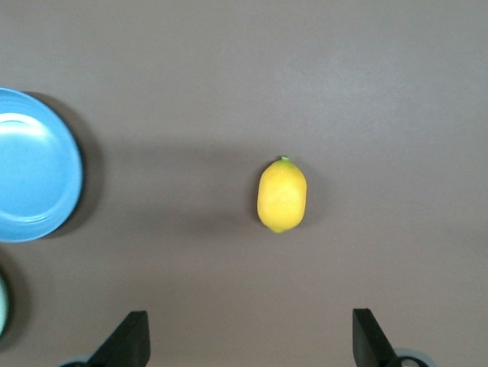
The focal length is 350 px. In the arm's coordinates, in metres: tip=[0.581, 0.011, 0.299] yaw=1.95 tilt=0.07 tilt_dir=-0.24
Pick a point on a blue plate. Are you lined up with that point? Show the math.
Blue plate: pixel (34, 169)
Where the gripper would land: (271, 201)
Gap right in the picture ≈ -0.316 m
Gap up in the picture ≈ 0.036 m
Picture right, in the arm's axes = (cos(yaw), sin(yaw)) = (cos(1.95), sin(1.95)) = (-0.370, 0.929)
Picture up, in the arm's axes = (-sin(yaw), cos(yaw)) = (-0.929, -0.370)
Move = gap right × picture right + gap up × picture up = -0.316 × (-0.370, 0.929) + 0.036 × (-0.929, -0.370) = (0.083, -0.307) m
New position = tip + move = (0.581, 0.011) + (0.083, -0.307) = (0.664, -0.296) m
Distance to move = √(0.083² + (-0.307)²) = 0.318 m
Lined up (within 0.02 m)? 0.318 ≥ 0.02, so no
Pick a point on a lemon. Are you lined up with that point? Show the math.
Lemon: pixel (281, 204)
Where the gripper would land: (271, 201)
Gap right in the picture ≈ 0.012 m
Gap up in the picture ≈ -0.003 m
Picture right, in the arm's axes = (cos(yaw), sin(yaw)) = (cos(1.95), sin(1.95)) = (-0.370, 0.929)
Picture up, in the arm's axes = (-sin(yaw), cos(yaw)) = (-0.929, -0.370)
Move = gap right × picture right + gap up × picture up = 0.012 × (-0.370, 0.929) + (-0.003) × (-0.929, -0.370) = (-0.002, 0.012) m
New position = tip + move = (0.581, 0.011) + (-0.002, 0.012) = (0.579, 0.023) m
Distance to move = √((-0.002)² + 0.012²) = 0.012 m
Lined up (within 0.02 m)? 0.012 < 0.02, so yes
